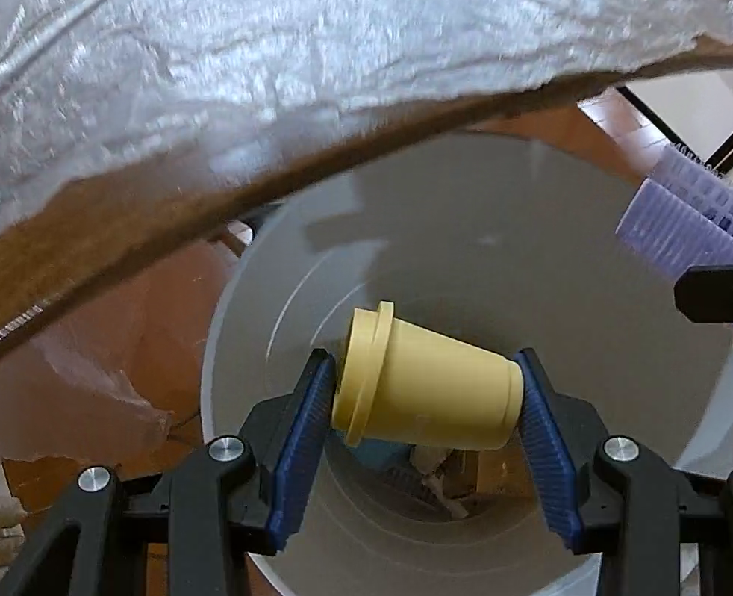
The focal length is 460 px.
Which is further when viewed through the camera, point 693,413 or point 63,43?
point 693,413

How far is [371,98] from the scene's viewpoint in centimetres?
10.5

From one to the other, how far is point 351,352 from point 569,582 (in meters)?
0.212

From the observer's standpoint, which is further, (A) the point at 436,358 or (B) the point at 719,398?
(B) the point at 719,398

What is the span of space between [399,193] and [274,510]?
0.192m

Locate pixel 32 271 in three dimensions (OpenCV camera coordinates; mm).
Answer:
(-79, -4, 87)

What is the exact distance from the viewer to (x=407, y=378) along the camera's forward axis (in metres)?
0.099

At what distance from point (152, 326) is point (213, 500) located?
757 millimetres

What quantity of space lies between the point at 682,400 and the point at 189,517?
260 millimetres

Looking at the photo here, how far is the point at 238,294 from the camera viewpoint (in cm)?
20.5

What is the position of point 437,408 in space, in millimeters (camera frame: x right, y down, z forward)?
(15, 25, 100)

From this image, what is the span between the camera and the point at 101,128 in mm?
100

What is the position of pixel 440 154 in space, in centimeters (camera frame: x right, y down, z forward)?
(3.8, -7.6, 23.5)

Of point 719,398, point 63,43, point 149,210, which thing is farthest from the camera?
point 719,398

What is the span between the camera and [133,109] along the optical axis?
4.02 inches

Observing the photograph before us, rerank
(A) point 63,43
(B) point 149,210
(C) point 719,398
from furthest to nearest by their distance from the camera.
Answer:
(C) point 719,398
(A) point 63,43
(B) point 149,210

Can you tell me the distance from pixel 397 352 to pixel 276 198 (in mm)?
44

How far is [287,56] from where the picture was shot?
0.363ft

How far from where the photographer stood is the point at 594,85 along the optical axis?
4.66 inches

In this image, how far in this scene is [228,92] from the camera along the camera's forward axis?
105 millimetres

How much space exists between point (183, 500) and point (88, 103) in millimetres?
104

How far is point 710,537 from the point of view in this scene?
58mm
